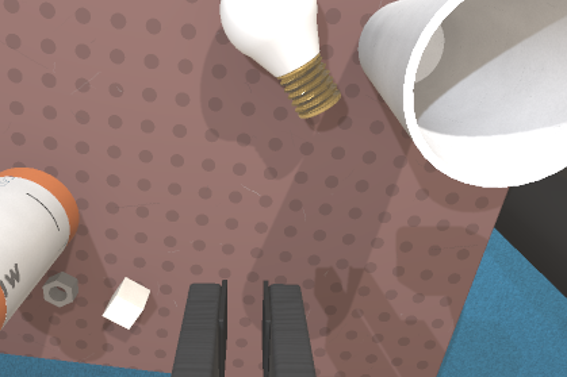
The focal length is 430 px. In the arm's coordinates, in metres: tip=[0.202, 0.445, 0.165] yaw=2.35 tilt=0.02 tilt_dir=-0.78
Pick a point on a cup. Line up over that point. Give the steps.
Cup: pixel (505, 69)
Going straight down, the gripper lands at: (253, 134)
Error right in the picture ≈ 0.110 m
Error up in the picture ≈ 0.050 m
Picture right, in the arm's axes = (cos(yaw), sin(yaw)) = (cos(2.35), sin(2.35)) = (-0.703, 0.711)
Picture up, in the arm's axes = (-sin(yaw), cos(yaw)) = (-0.711, -0.703)
Move = error right · picture right + error up · picture up = 0.110 · (-0.703, 0.711) + 0.050 · (-0.711, -0.703) = (-0.113, 0.043) m
Target = tip + move = (0.202, 0.445) + (-0.113, 0.043) = (0.089, 0.488) m
Length of the move = √((-0.113)² + 0.043²) = 0.121 m
Lined up already (within 0.02 m)? 0.121 ≥ 0.02, so no
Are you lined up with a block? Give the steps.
Block: pixel (126, 303)
Going straight down, the gripper lands at: (253, 134)
Error right in the picture ≈ -0.080 m
Error up in the picture ≈ -0.111 m
Picture right, in the arm's axes = (cos(yaw), sin(yaw)) = (cos(2.35), sin(2.35)) = (-0.703, 0.711)
Picture up, in the arm's axes = (-sin(yaw), cos(yaw)) = (-0.711, -0.703)
Move = error right · picture right + error up · picture up = -0.080 · (-0.703, 0.711) + (-0.111) · (-0.711, -0.703) = (0.135, 0.021) m
Target = tip + move = (0.202, 0.445) + (0.135, 0.021) = (0.337, 0.466) m
Length of the move = √(0.135² + 0.021²) = 0.137 m
Lined up (within 0.02 m)? 0.137 ≥ 0.02, so no
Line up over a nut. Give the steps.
Nut: pixel (57, 293)
Going straight down, the gripper lands at: (253, 134)
Error right in the picture ≈ -0.133 m
Error up in the picture ≈ -0.116 m
Picture right, in the arm's axes = (cos(yaw), sin(yaw)) = (cos(2.35), sin(2.35)) = (-0.703, 0.711)
Picture up, in the arm's axes = (-sin(yaw), cos(yaw)) = (-0.711, -0.703)
Move = error right · picture right + error up · picture up = -0.133 · (-0.703, 0.711) + (-0.116) · (-0.711, -0.703) = (0.176, -0.013) m
Target = tip + move = (0.202, 0.445) + (0.176, -0.013) = (0.378, 0.432) m
Length of the move = √(0.176² + (-0.013)²) = 0.176 m
Lined up already (within 0.02 m)? 0.176 ≥ 0.02, so no
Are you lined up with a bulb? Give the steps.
Bulb: pixel (279, 30)
Going straight down, the gripper lands at: (253, 134)
Error right in the picture ≈ 0.012 m
Error up in the picture ≈ 0.064 m
Picture right, in the arm's axes = (cos(yaw), sin(yaw)) = (cos(2.35), sin(2.35)) = (-0.703, 0.711)
Picture up, in the arm's axes = (-sin(yaw), cos(yaw)) = (-0.711, -0.703)
Move = error right · picture right + error up · picture up = 0.012 · (-0.703, 0.711) + 0.064 · (-0.711, -0.703) = (-0.054, -0.036) m
Target = tip + move = (0.202, 0.445) + (-0.054, -0.036) = (0.148, 0.409) m
Length of the move = √((-0.054)² + (-0.036)²) = 0.065 m
Lined up (within 0.02 m)? 0.065 ≥ 0.02, so no
